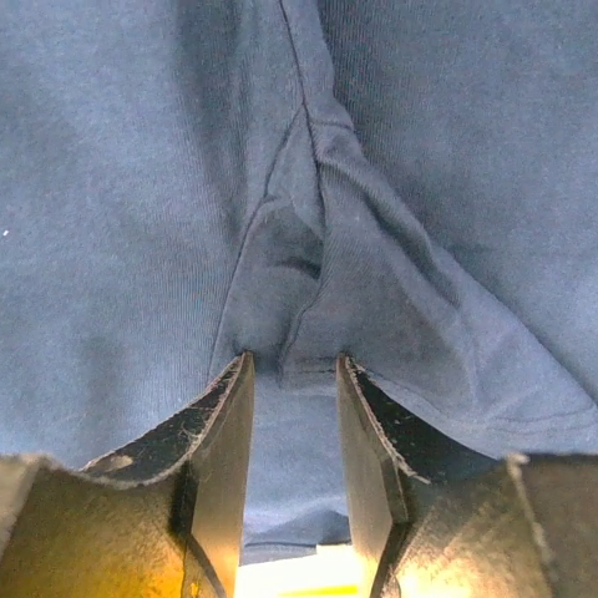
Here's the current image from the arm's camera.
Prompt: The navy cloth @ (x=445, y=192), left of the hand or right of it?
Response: right

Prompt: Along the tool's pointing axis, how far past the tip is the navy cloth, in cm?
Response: approx. 1.9 cm

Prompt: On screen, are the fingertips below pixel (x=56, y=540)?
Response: no

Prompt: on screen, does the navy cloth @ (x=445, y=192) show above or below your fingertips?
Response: above

